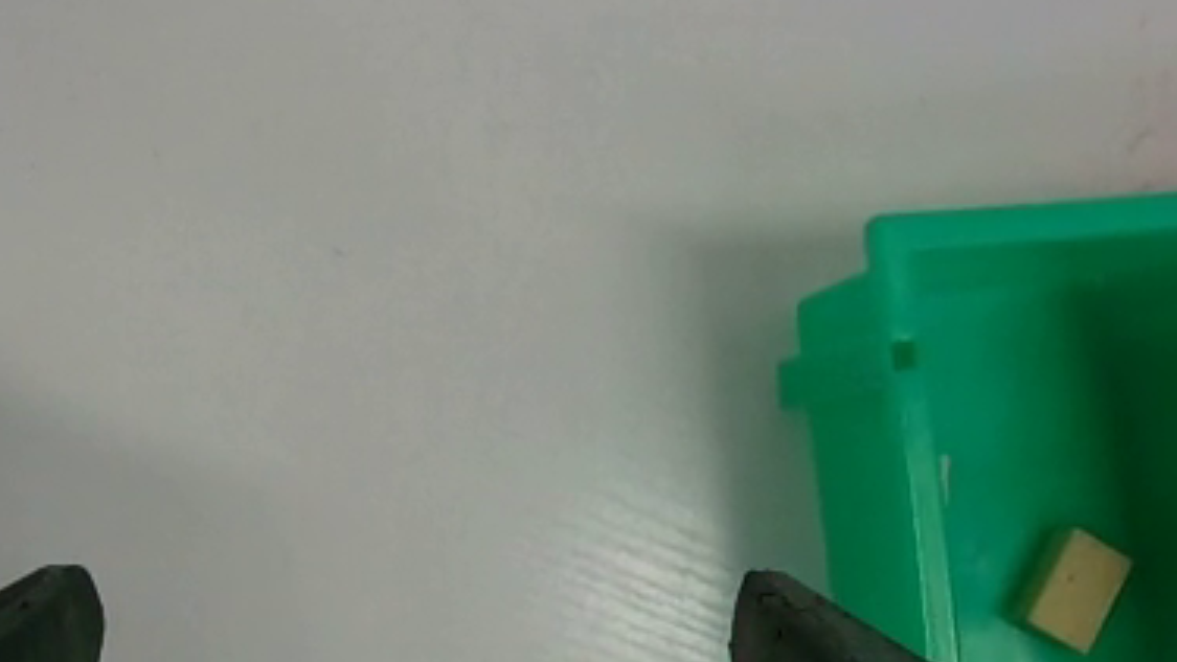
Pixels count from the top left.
1. Any idea how wide the beige block at (1071, 585) is? I need it in millimeters. Tell me briefly.
Best guess: 25 millimetres.
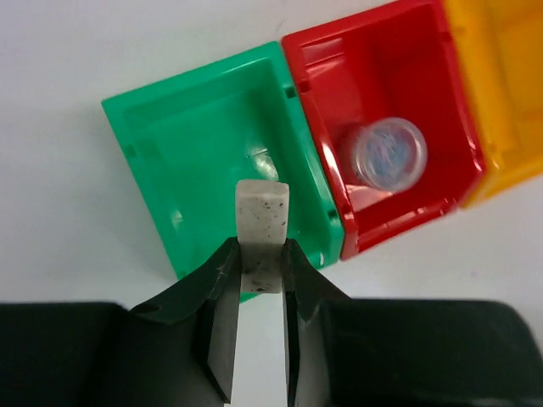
2. Any idea how wide the speckled beige eraser at (260, 199) is? I need it in millimeters. Tell me briefly.
Best guess: 19 millimetres.
